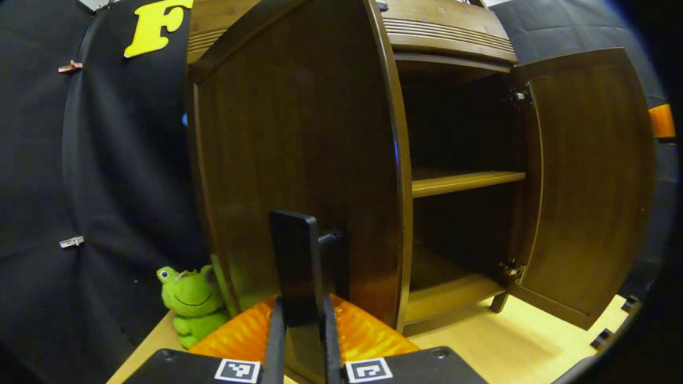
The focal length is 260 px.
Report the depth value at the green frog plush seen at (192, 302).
About 42.0 centimetres
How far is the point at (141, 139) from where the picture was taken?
About 61.4 centimetres
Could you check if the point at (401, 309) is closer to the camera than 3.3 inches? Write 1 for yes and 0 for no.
0
